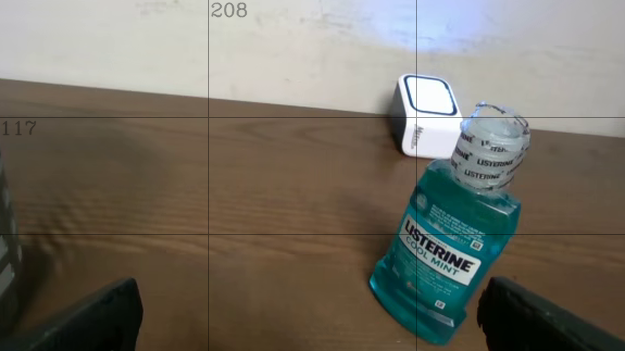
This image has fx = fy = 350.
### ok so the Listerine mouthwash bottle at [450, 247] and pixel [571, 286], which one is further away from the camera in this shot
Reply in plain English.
My answer is pixel [571, 286].

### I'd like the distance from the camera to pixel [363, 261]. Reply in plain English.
The camera is 338 millimetres from pixel [363, 261].

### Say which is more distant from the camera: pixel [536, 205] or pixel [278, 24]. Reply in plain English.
Pixel [278, 24] is further away.

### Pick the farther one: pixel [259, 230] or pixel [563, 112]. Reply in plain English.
I think pixel [563, 112].

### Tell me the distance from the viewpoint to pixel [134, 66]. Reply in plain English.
Roughly 554 millimetres.

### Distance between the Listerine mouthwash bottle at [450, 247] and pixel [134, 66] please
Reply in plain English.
About 542 millimetres, straight-line.

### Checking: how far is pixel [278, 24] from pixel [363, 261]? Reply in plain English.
My estimate is 386 millimetres.

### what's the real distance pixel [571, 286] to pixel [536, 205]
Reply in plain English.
Around 140 millimetres.

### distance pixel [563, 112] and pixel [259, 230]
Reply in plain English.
Best guess: 637 millimetres.

